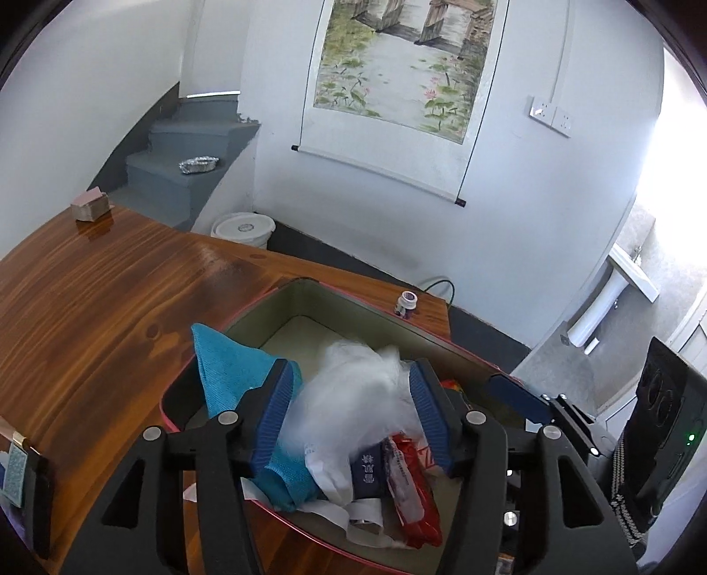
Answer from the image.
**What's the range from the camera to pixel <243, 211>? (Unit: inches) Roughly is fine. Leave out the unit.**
56

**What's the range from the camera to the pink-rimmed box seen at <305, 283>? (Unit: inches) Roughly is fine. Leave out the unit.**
10

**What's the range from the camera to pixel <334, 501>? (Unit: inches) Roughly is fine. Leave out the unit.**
5

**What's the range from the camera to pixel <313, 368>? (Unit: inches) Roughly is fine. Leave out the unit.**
10

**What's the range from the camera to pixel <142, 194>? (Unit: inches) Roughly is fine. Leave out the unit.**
49

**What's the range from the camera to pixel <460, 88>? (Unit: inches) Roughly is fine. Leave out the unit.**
27

